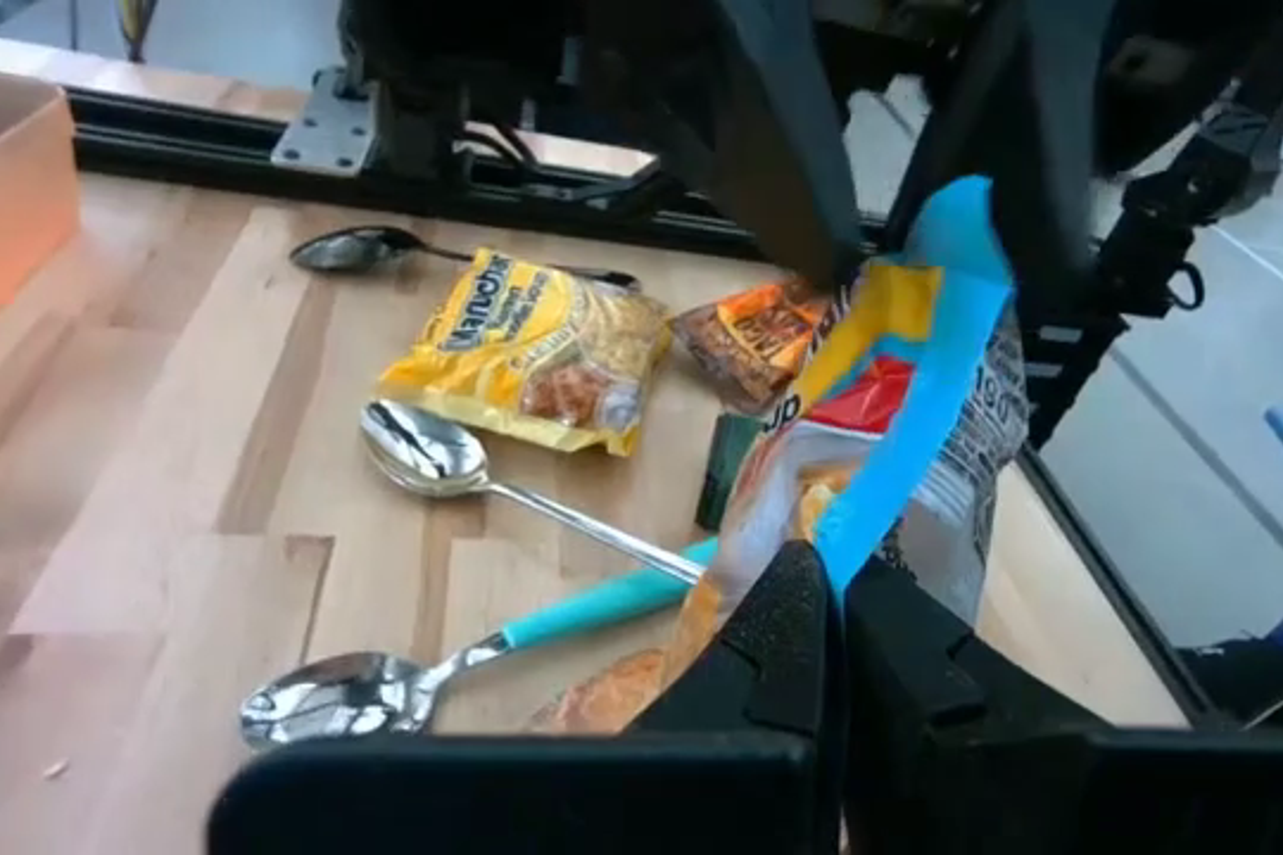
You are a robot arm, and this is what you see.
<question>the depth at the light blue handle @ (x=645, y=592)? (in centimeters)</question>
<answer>It's about 30.7cm away.</answer>
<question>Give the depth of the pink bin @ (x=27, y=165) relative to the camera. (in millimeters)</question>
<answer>Roughly 355mm.</answer>
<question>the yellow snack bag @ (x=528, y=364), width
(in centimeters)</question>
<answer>Roughly 10.9cm.</answer>
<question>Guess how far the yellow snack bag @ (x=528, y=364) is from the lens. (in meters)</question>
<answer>Close to 0.362m.</answer>
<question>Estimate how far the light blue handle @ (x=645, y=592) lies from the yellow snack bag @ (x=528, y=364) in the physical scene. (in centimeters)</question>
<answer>They're about 12.7cm apart.</answer>
